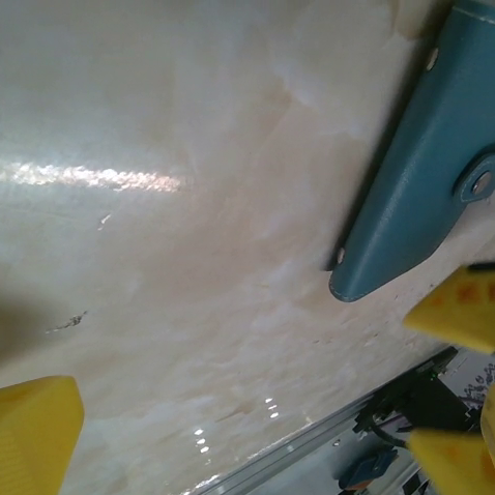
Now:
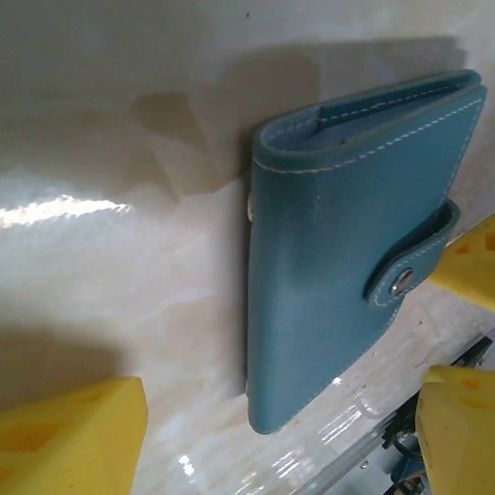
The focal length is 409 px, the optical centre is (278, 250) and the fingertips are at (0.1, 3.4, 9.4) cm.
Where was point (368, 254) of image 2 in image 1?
[474, 141]
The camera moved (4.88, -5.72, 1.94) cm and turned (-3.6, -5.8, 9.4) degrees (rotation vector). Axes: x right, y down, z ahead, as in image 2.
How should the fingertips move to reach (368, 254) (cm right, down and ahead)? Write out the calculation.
Same point in image 1: (474, 141)
Lens distortion: small
Corrected for the turn = (474, 141) rotated by (3.6, 5.8, -9.4) degrees = (508, 69)
Shift in y = 69 - 254 = -185 px
Pixels from centre = 69 - 250 = -181 px
Depth = (focal length · move down - pixels from centre · move ahead) / shift = (409 · (-5.72) - (-181) · 1.94) / (-185) = (-2339.48 - (-351.14)) / (-185) = -1988.34 / (-185) = 10.7 cm
Right of the camera = (x - centre x) · depth / focal length = (368 - 278) · 10.7 / 409 = 2.4 cm
Down from the camera = (y - centre y) · depth / focal length = (254 - 250) · 10.7 / 409 = 0.1 cm
Offset = (right, down, depth) - fingertips = (2.4, 0.1, 10.7) - (0.1, 3.4, 9.4) = (2.3, -3.3, 1.3) cm
Between the fingers? no
